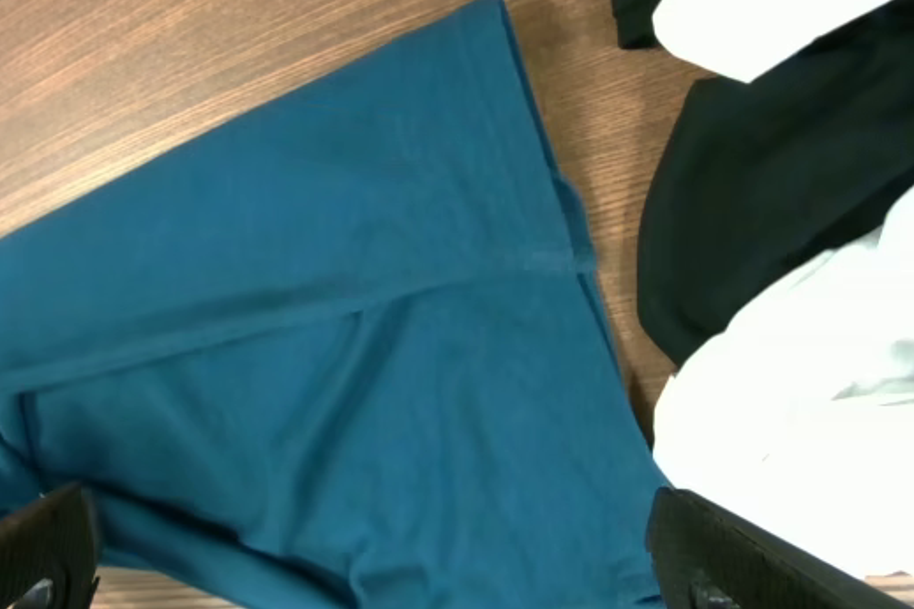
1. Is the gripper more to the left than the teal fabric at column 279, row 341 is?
No.
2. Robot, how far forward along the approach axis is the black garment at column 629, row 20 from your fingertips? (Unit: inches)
Projected onto the approach axis, the distance from the fingertips to the black garment at column 629, row 20 comes to 8.6 in.
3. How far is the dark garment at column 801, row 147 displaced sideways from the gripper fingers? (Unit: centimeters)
Taken left-right from the claw, the dark garment at column 801, row 147 is located 16.2 cm to the right.
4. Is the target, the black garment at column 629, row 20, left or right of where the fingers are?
The side of the gripper that the black garment at column 629, row 20 is on is the right.
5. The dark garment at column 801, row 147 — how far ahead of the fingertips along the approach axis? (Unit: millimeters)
To be level with the dark garment at column 801, row 147, the gripper must still advance 157 mm.
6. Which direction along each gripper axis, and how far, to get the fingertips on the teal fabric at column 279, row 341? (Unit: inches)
The fingertips will meet the teal fabric at column 279, row 341 after a gripper-frame move of 2.7 in to the left, 3.9 in down and 9.6 in forward.
